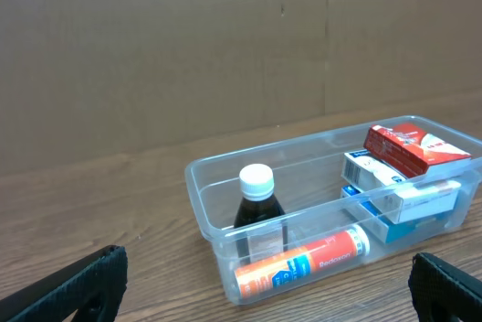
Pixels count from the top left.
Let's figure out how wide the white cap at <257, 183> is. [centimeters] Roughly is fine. 3 centimeters.
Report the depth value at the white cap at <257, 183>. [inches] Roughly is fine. 10 inches.
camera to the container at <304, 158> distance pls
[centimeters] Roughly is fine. 37 centimeters.
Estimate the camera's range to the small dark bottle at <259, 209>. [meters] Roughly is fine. 0.27 meters.
